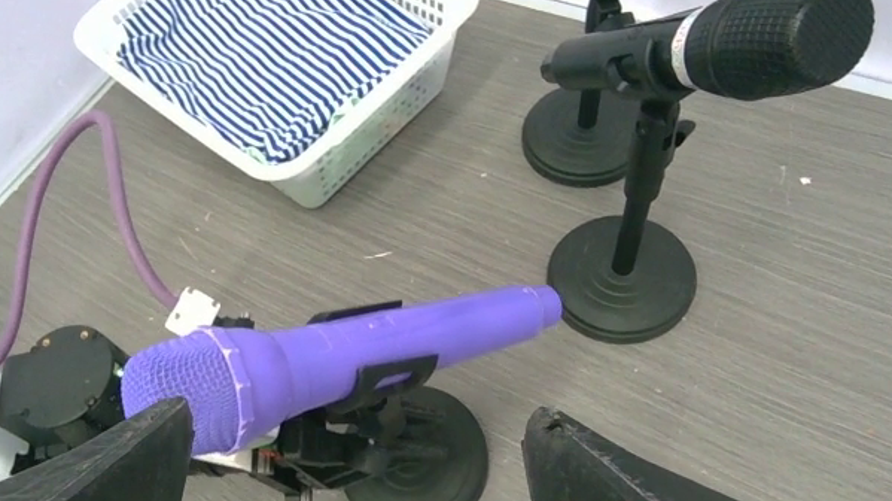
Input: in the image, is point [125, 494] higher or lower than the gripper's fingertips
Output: Point [125, 494] is lower in the image.
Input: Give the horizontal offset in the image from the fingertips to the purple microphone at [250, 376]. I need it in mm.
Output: Estimate: 37 millimetres to the left.
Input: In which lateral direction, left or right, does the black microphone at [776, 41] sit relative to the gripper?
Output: It's right for the black microphone at [776, 41].
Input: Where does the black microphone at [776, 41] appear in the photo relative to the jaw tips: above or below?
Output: In the photo, the black microphone at [776, 41] is above the jaw tips.
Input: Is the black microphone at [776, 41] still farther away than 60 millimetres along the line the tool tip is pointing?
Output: yes
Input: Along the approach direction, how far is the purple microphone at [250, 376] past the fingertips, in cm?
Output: I'd say 5.3 centimetres.
